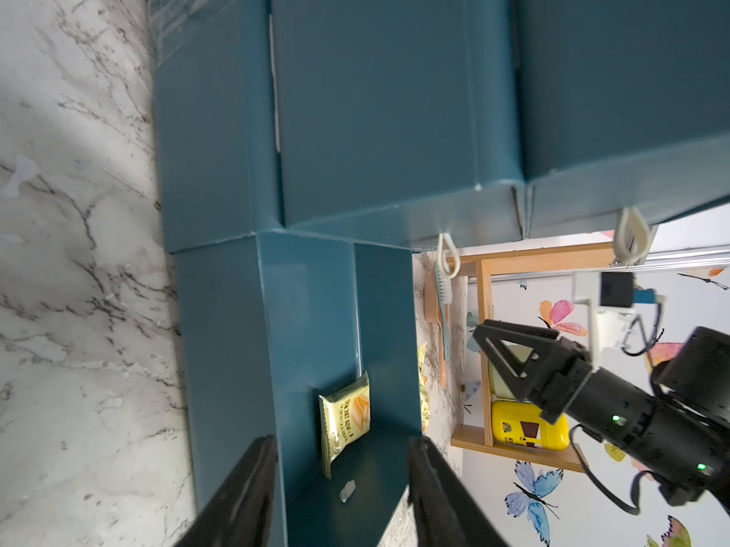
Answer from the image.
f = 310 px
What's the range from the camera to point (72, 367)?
roughly 10.9 centimeters
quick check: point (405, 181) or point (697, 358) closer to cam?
point (405, 181)
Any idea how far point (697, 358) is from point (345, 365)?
roughly 28.2 centimeters
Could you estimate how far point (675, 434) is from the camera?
roughly 26.4 centimeters
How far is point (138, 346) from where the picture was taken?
roughly 13.0 centimeters
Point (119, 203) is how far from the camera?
roughly 12.8 centimeters
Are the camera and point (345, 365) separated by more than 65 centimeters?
no
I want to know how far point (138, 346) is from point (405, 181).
roughly 13.4 centimeters
